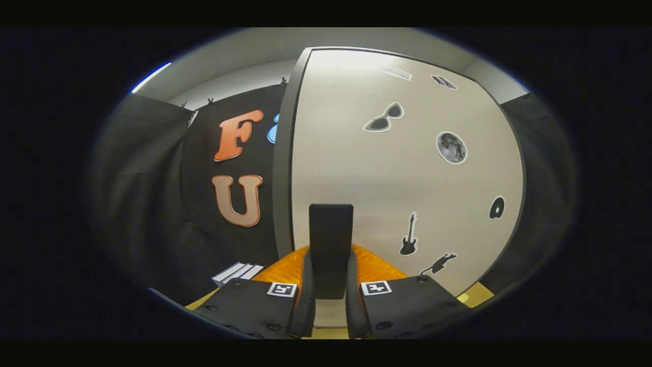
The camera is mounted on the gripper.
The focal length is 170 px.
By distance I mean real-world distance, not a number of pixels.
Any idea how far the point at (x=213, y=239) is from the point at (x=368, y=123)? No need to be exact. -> 1090 mm.
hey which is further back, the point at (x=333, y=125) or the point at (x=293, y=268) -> The point at (x=333, y=125).
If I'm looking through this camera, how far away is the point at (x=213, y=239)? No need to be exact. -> 810 mm.
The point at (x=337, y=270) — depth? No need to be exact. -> 119 mm.
